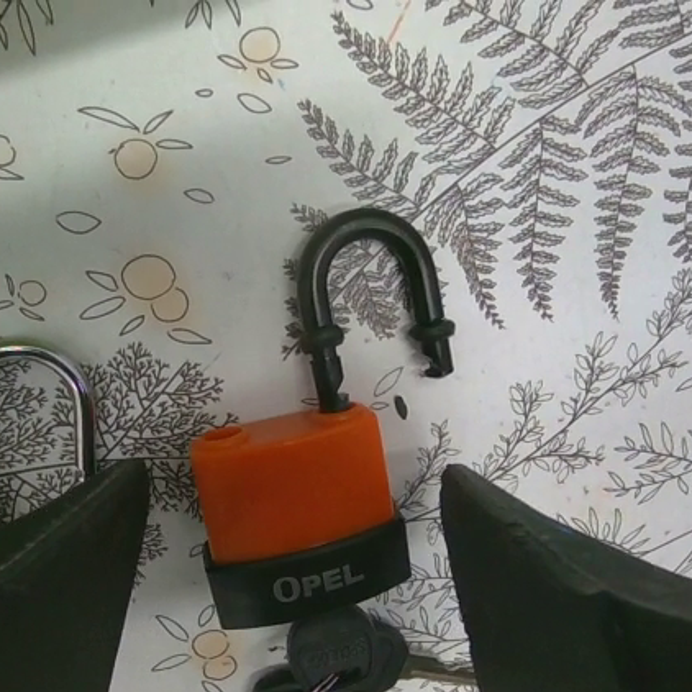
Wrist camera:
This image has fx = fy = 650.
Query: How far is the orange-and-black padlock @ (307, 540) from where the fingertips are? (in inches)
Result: 0.7 inches
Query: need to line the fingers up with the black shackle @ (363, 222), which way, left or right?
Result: Right
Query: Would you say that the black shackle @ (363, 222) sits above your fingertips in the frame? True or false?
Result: True
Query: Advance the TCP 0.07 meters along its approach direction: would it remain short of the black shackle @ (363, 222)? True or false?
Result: False
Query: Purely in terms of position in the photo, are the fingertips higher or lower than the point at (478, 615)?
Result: Higher
